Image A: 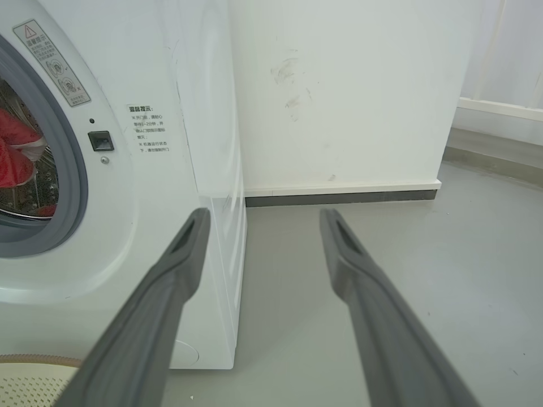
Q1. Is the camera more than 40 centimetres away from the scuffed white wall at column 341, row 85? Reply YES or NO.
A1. YES

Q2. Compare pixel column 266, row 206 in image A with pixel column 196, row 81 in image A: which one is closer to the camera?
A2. pixel column 196, row 81 in image A

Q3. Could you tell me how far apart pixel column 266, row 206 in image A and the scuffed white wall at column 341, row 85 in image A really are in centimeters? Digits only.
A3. 48.4

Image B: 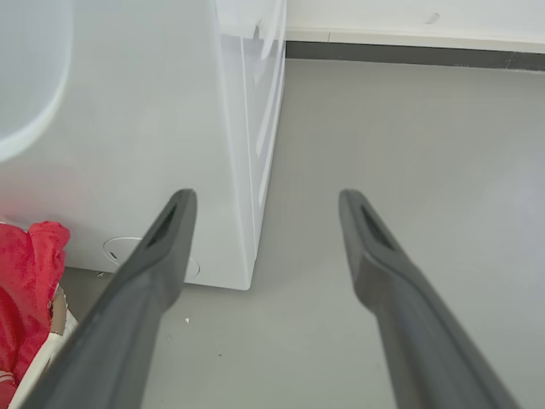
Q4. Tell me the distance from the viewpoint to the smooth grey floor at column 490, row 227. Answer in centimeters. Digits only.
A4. 56.9

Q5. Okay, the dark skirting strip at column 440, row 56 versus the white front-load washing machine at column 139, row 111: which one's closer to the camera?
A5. white front-load washing machine

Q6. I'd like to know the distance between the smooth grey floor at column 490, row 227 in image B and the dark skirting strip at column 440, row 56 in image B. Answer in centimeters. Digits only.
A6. 43.5

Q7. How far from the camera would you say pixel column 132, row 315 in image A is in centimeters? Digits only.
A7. 6.6

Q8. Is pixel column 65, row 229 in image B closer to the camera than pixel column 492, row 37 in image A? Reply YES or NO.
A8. YES

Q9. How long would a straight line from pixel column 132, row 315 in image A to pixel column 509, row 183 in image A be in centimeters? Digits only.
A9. 144.3

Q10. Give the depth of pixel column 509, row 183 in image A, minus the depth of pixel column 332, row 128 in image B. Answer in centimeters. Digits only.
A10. 41.7

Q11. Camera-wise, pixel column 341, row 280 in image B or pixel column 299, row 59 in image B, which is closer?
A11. pixel column 341, row 280 in image B

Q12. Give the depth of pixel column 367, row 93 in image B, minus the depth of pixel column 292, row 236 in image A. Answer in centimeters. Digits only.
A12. -13.6

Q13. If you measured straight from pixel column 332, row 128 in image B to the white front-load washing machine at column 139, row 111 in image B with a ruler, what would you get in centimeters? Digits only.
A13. 51.3

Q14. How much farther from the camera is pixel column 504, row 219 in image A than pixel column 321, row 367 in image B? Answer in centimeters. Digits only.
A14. 48.5

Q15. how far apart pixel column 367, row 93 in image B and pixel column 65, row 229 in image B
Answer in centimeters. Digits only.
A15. 63.9

